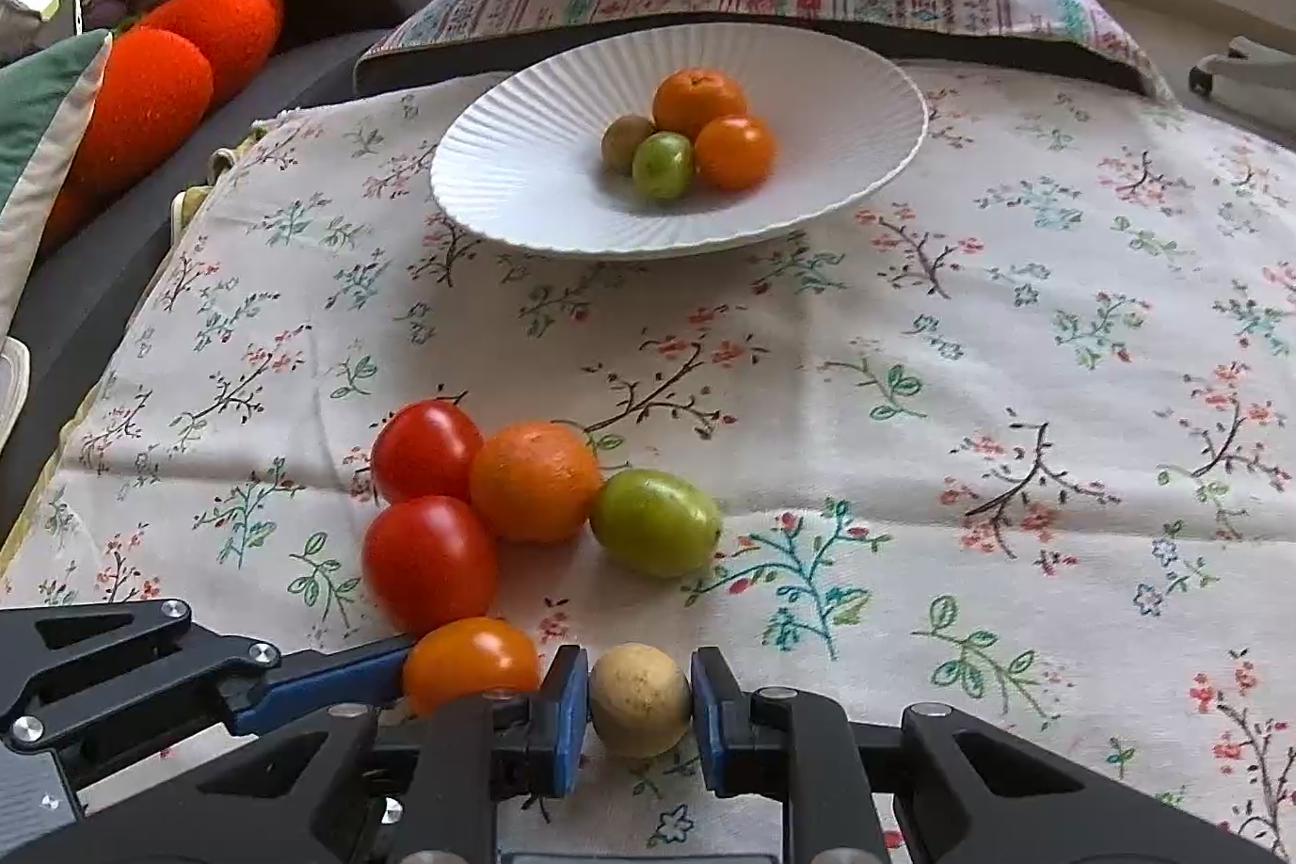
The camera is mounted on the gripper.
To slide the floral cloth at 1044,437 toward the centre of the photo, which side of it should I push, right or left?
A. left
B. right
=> B. right
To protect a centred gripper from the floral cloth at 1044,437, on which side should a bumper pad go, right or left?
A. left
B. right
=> B. right
